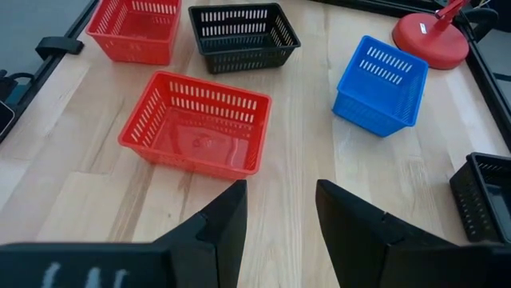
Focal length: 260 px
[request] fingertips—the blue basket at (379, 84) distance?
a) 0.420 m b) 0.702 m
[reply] a
